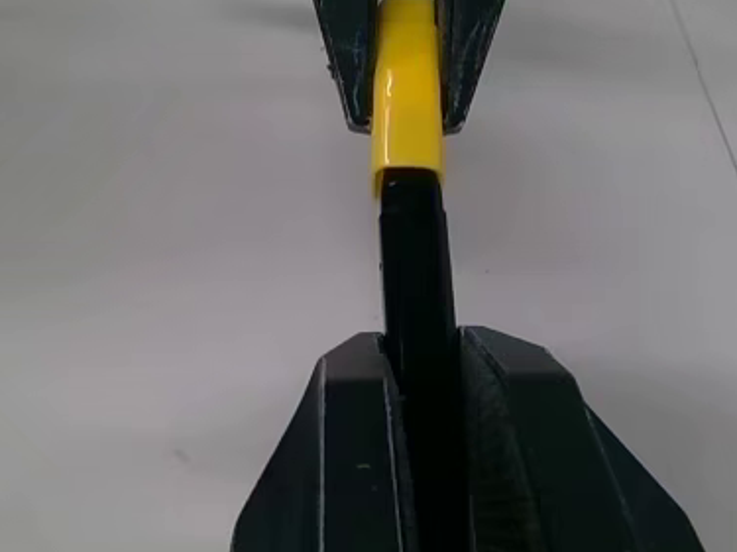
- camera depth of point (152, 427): 0.179 m
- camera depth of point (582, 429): 0.071 m
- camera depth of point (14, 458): 0.166 m
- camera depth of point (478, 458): 0.080 m
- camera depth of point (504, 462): 0.071 m
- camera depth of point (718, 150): 0.301 m
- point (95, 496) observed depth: 0.167 m
